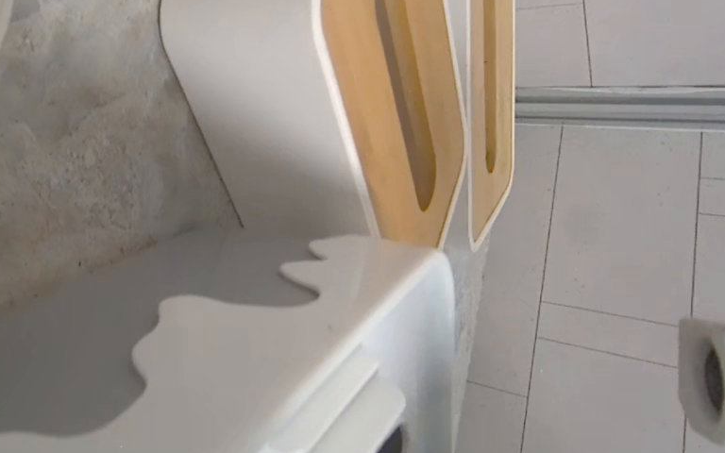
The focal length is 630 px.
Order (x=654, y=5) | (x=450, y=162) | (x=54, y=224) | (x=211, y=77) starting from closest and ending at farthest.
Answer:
(x=54, y=224)
(x=211, y=77)
(x=450, y=162)
(x=654, y=5)

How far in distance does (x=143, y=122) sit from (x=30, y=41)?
0.056 m

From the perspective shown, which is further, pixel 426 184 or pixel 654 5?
pixel 654 5

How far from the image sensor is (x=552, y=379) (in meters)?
0.774

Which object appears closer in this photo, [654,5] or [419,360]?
[419,360]

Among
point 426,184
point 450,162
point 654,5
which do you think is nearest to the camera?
point 426,184

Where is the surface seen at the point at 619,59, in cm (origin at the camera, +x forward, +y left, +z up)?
(78.0, -25.0, 16.8)

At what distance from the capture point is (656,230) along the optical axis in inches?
31.52

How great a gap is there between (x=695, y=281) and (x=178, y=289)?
27.21 inches

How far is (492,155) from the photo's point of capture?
17.26 inches

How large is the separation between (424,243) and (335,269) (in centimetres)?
12.8

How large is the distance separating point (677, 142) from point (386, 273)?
28.08 inches

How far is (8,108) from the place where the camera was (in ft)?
0.491

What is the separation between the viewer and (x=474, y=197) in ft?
1.318

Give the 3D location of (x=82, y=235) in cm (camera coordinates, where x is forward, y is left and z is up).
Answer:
(18.4, 8.5, -0.5)

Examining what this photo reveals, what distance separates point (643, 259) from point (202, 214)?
0.637 m

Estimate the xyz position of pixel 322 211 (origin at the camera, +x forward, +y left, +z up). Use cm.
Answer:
(25.1, 1.6, 0.5)

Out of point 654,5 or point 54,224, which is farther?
point 654,5

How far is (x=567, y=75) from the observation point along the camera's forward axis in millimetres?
820

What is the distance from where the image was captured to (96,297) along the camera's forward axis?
0.565 feet

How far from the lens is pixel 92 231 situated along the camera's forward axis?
0.617 feet

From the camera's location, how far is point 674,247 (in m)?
0.791

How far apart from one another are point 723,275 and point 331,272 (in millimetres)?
671
